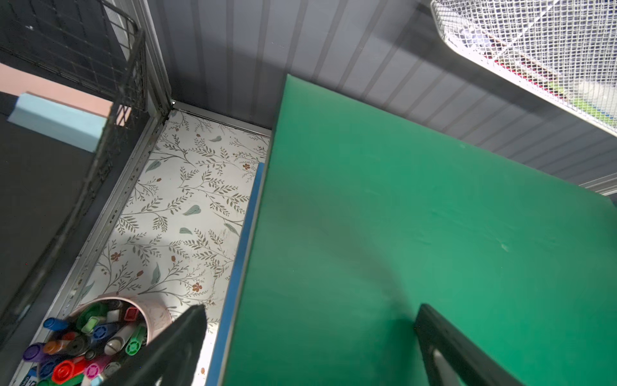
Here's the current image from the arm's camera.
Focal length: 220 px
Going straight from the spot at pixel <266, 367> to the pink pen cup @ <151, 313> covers 289 millimeters.
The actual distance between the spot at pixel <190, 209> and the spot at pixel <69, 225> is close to 299 millimeters.
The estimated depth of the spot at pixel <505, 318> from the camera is 117 millimeters.
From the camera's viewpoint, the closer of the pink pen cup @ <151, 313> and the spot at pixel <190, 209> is the pink pen cup @ <151, 313>.
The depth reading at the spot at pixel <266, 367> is 81 millimeters.
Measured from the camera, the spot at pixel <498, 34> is 256 millimeters away.
